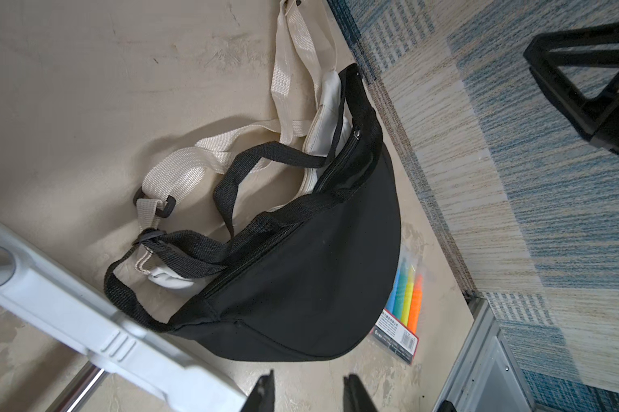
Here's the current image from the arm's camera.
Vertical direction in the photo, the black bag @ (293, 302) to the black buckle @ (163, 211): up.
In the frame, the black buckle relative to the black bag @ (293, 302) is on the left.
